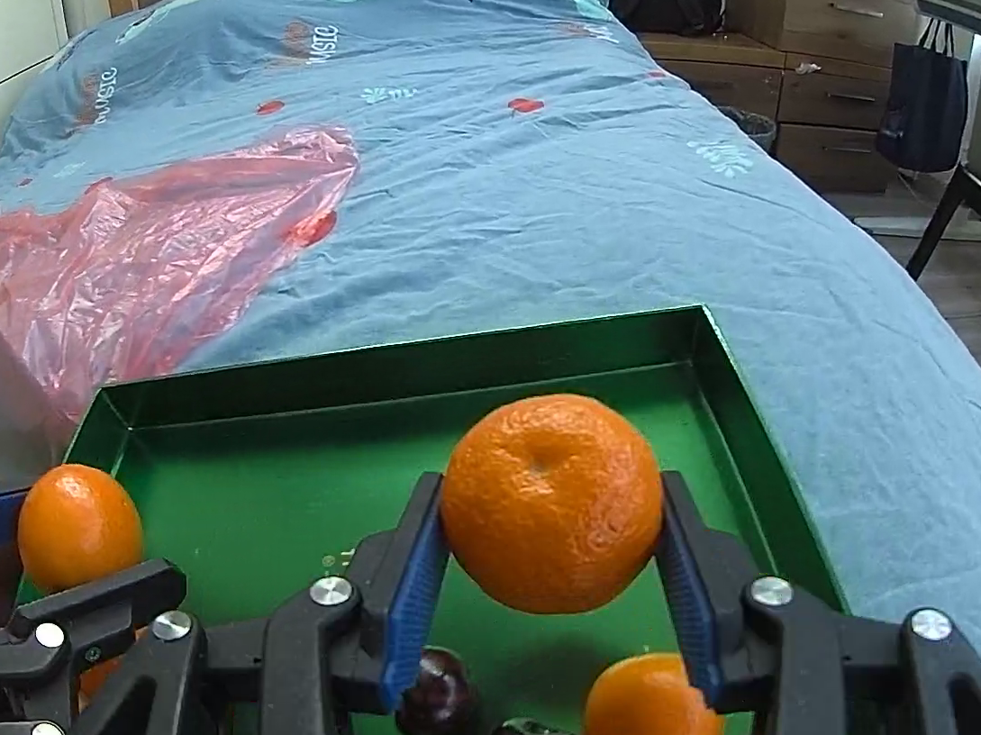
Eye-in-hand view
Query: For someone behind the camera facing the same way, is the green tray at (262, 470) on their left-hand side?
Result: yes
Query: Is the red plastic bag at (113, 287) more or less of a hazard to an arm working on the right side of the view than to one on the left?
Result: less
